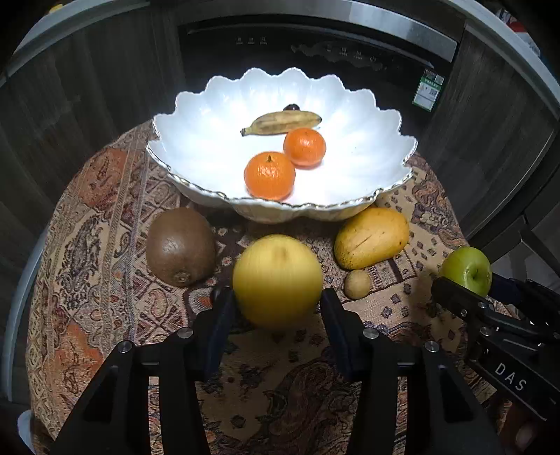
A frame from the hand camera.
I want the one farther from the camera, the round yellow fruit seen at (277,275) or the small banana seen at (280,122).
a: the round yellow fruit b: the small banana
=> b
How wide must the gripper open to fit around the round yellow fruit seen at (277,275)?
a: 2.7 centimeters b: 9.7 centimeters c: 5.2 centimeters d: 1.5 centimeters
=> c
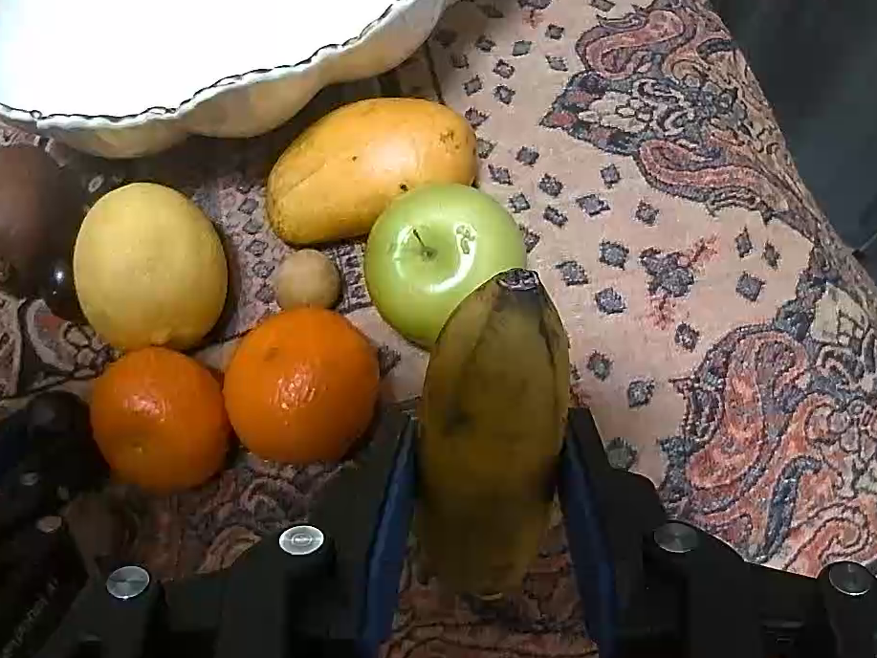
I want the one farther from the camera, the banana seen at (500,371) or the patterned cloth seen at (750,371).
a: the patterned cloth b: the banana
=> a
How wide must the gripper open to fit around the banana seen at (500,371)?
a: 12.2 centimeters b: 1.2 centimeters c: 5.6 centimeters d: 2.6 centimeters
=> d
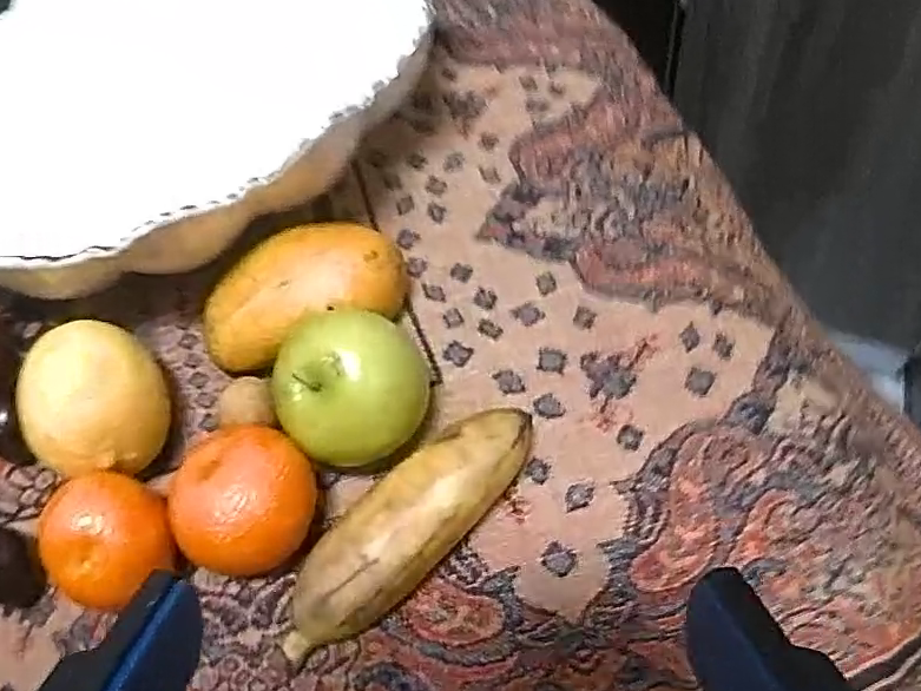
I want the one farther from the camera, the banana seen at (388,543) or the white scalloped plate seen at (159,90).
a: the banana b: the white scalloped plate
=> b
